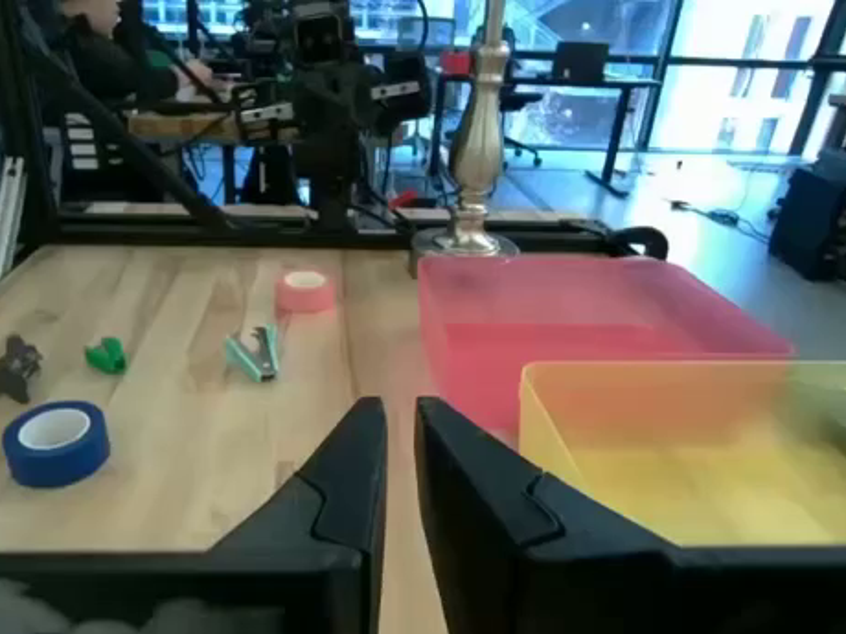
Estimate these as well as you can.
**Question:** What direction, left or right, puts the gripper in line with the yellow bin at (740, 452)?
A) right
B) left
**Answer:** A) right

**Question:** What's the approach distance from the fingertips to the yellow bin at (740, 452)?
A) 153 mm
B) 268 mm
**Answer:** B) 268 mm

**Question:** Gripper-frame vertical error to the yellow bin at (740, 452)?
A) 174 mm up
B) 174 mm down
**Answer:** B) 174 mm down

